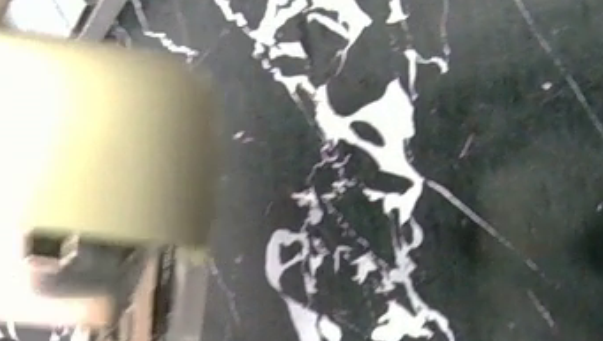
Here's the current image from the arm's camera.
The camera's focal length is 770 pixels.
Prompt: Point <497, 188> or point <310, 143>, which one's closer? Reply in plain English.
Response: I'd say point <497, 188>.

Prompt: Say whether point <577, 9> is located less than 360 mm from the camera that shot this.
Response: yes

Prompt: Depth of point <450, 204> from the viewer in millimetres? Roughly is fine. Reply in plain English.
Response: The camera is 176 mm from point <450, 204>.

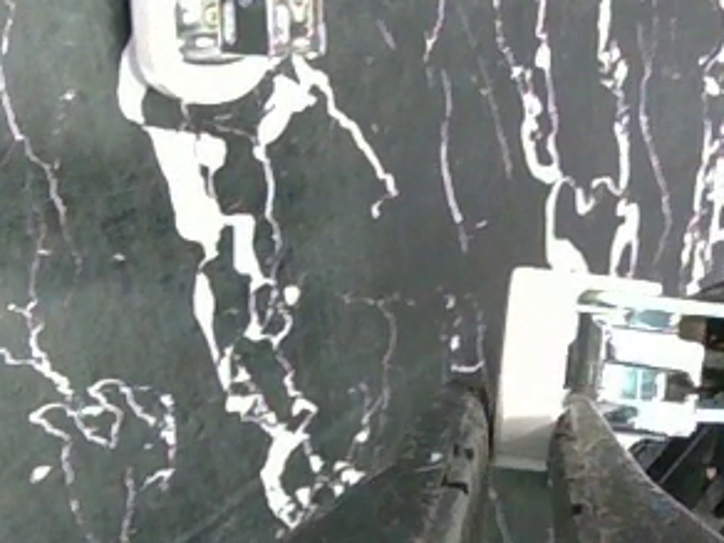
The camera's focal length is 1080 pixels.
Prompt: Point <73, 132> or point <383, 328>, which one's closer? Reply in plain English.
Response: I'd say point <73, 132>.

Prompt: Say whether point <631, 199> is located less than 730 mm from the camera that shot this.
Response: yes

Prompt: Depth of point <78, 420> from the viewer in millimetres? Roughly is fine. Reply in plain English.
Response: The camera is 224 mm from point <78, 420>.

